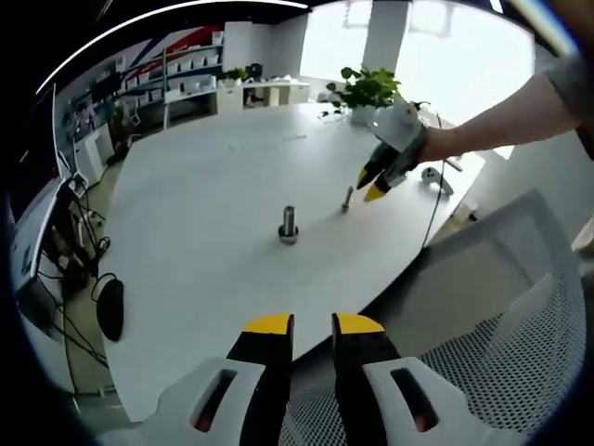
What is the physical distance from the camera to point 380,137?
26.4 centimetres

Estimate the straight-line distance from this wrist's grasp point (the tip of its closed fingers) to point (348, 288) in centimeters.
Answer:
18.6

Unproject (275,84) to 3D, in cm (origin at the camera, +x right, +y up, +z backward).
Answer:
(-58.7, 238.6, -263.1)

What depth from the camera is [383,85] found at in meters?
0.778

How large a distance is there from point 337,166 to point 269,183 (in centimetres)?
21.7

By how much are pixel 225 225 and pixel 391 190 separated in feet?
1.406

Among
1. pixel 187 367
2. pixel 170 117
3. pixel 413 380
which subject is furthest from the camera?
pixel 170 117

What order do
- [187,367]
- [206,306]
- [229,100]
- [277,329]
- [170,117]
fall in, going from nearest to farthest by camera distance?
[277,329]
[187,367]
[206,306]
[229,100]
[170,117]

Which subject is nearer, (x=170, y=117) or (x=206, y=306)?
(x=206, y=306)

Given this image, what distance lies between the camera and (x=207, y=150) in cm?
58.4

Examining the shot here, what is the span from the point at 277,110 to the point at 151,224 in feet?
3.279

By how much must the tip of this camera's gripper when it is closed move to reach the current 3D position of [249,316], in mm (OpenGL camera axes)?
(-83, -75, -121)

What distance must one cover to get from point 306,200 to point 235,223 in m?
0.163

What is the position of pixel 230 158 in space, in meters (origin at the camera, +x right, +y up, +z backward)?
(-0.245, 0.210, -0.545)

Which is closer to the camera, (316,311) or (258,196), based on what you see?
(316,311)

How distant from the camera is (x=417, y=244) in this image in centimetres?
37.4

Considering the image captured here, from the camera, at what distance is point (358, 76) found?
783mm

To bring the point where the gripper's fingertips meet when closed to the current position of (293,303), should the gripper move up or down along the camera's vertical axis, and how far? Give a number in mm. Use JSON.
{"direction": "down", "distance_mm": 60}

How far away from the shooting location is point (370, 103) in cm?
82.4

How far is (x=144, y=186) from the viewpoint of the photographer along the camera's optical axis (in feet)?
1.385

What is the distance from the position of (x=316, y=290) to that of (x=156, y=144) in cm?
92.8

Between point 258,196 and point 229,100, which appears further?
point 229,100

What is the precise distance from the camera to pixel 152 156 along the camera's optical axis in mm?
556

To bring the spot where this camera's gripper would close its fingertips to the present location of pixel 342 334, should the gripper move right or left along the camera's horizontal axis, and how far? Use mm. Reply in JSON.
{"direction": "right", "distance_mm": 18}

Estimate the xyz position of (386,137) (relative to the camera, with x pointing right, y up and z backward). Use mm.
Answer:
(115, 135, -259)

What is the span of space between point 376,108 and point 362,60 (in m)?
2.926

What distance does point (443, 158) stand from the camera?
0.266 m
